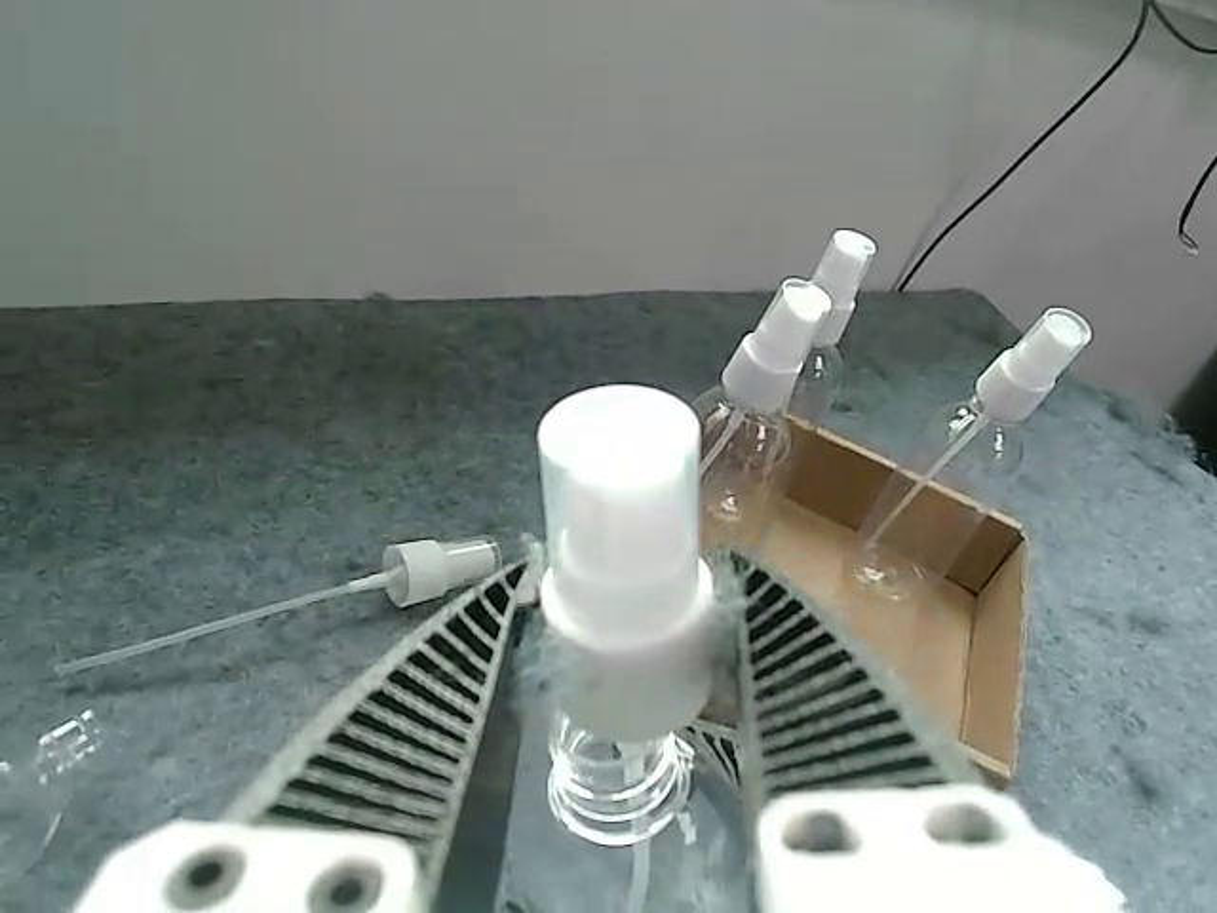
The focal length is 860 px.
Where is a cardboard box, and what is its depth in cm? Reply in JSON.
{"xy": [953, 641], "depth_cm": 37.7}
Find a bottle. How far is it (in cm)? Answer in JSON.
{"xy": [742, 413], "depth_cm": 30.0}
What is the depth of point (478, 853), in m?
0.088
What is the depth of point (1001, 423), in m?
0.335
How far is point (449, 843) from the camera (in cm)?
8.1
